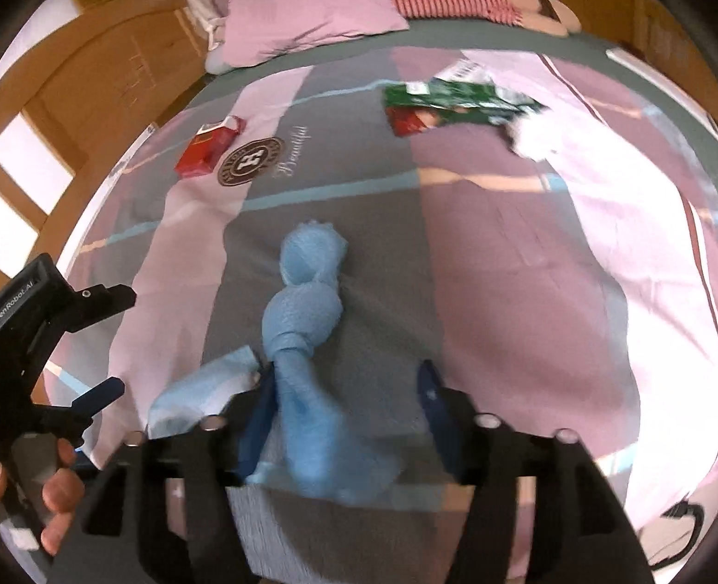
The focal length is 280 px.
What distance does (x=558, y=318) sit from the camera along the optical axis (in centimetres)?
13.2

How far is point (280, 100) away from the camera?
34.0 cm

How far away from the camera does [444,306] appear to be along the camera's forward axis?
15.1 cm

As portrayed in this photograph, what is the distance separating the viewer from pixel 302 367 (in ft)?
0.378

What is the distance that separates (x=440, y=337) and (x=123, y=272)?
0.327 meters

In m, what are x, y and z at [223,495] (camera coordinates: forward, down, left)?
(0.047, 0.047, 0.031)

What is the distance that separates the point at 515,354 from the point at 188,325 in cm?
21.6

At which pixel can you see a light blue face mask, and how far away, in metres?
[203,392], 0.125 metres

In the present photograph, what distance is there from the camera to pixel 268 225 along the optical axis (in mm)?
210

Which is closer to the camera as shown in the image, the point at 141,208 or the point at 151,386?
the point at 151,386

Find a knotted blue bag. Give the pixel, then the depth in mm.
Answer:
[305,318], 135 mm

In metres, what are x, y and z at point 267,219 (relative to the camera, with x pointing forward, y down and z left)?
(0.214, -0.058, 0.073)

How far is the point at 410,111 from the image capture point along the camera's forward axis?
0.202 m

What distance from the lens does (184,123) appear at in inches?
16.74

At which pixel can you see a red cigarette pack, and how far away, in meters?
(208, 145), 0.273 meters

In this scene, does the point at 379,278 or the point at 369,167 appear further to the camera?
the point at 369,167

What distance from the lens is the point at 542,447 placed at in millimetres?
64

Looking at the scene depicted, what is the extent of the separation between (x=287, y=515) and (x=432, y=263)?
0.550 ft

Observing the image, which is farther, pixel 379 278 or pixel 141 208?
pixel 141 208

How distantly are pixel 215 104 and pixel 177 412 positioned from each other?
0.574 meters
